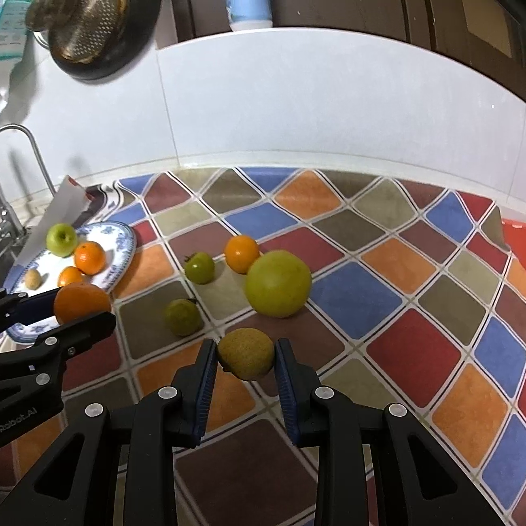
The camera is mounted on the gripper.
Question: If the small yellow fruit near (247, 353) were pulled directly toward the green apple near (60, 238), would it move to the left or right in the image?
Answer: left

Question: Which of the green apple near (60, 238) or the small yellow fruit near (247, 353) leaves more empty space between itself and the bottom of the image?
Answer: the green apple

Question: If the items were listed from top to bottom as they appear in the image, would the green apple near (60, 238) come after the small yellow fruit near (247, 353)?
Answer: no

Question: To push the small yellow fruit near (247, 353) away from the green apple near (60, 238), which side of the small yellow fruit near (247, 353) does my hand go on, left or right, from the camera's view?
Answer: left

